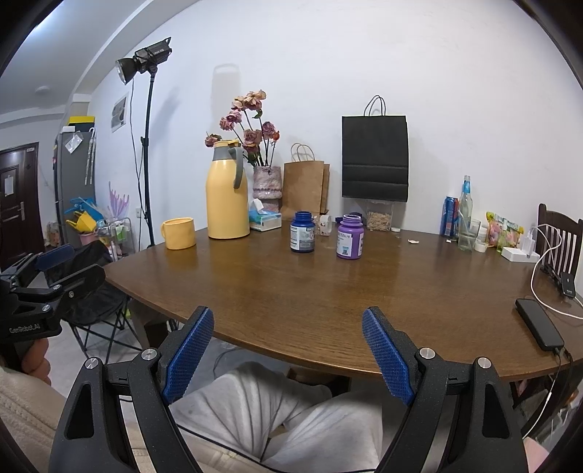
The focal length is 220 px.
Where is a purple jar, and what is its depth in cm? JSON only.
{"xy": [351, 232], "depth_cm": 49.7}
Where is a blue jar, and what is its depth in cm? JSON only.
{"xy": [302, 227], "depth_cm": 54.2}
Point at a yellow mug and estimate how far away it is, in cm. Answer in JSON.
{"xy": [177, 230], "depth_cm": 56.7}
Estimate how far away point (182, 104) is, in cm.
111.4
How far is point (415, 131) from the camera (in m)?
0.72
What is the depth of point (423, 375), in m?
0.06
